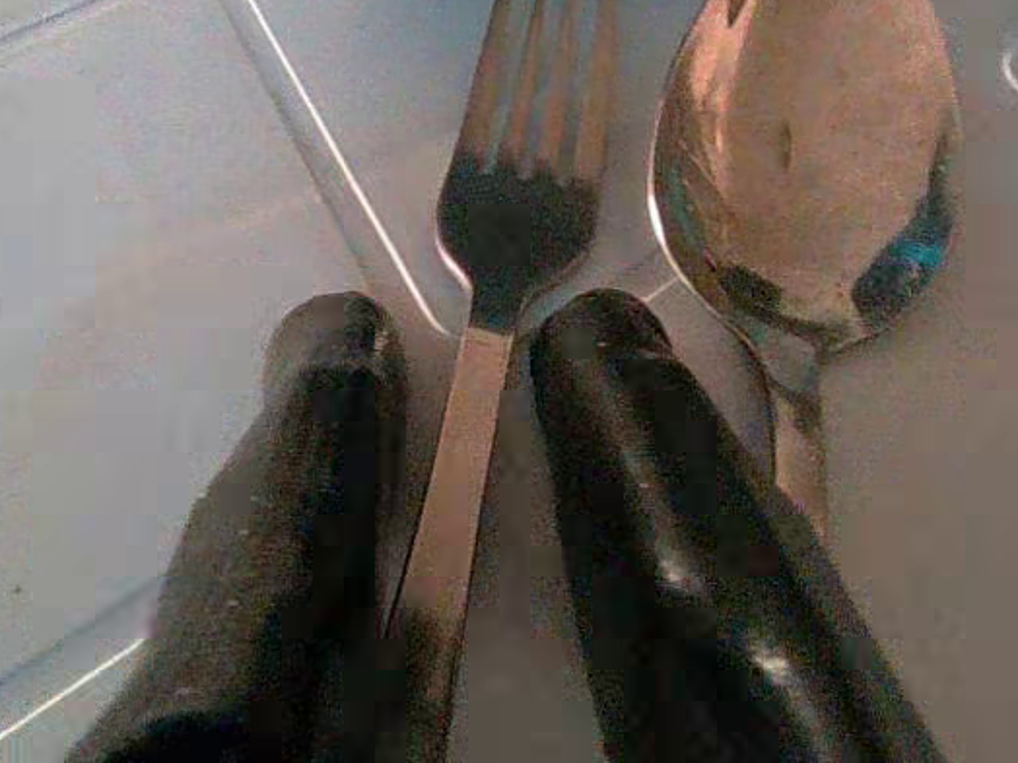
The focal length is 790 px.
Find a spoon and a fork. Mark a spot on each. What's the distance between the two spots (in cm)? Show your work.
Spoon: pixel (805, 123), depth ~ 10.3 cm
Fork: pixel (513, 202), depth ~ 11.6 cm
Offset across the image ~ 3.8 cm
Depth offset = 11.6 - 10.3 = 1.3 cm
Distance = sqrt(offset across the image**2 + depth offset**2) = sqrt(3.8**2 + 1.3**2) = 4.0 cm
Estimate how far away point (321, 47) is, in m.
0.135
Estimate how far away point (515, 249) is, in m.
0.113
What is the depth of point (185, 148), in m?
0.124
